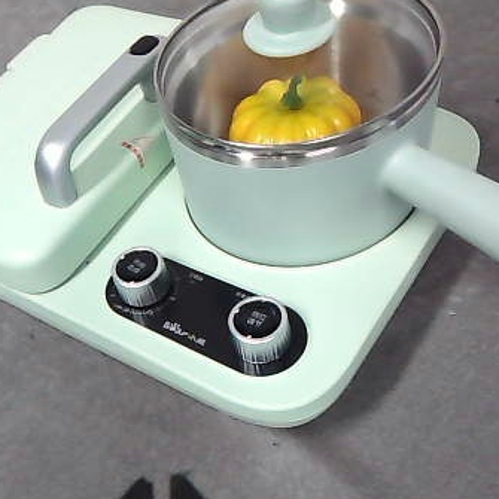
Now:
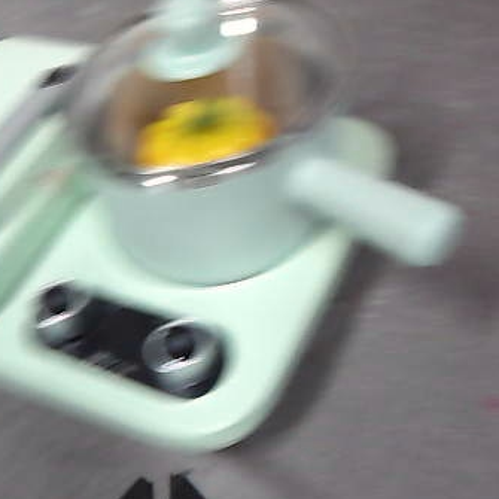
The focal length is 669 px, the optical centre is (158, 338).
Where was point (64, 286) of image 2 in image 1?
[146, 253]
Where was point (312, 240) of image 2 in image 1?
[393, 231]
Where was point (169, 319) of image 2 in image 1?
[245, 296]
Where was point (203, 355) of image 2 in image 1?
[277, 334]
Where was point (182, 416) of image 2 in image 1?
[253, 391]
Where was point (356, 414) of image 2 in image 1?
[426, 409]
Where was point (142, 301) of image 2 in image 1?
[220, 275]
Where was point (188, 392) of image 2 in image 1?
[260, 369]
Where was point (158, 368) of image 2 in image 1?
[232, 342]
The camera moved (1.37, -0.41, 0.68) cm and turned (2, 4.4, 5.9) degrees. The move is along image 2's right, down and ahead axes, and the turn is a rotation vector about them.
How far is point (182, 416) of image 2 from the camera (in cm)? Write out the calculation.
Match in image 1: (253, 391)
Lens distortion: small
Without the rotation = (253, 391) rotated by (-2, -4.4, -5.9) degrees = (207, 407)
Parallax in x = 207 - 182 = 25 px
Pixels from centre = 207 - 158 = 49 px
Depth = (focal length × move right - pixels from centre × move ahead) / parallax = (669 × 1.37 - 49 × 0.68) / 25 = (916.53 - 33.32) / 25 = 883.21 / 25 = 35.3 cm
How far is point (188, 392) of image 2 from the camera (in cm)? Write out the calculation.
Match in image 1: (260, 369)
Lens distortion: small
Without the rotation = (260, 369) rotated by (-2, -4.4, -5.9) degrees = (212, 384)
Parallax in x = 212 - 188 = 24 px
Pixels from centre = 212 - 158 = 54 px
Depth = (focal length × move right - pixels from centre × move ahead) / parallax = (669 × 1.37 - 54 × 0.68) / 24 = (916.53 - 36.72) / 24 = 879.81 / 24 = 36.7 cm
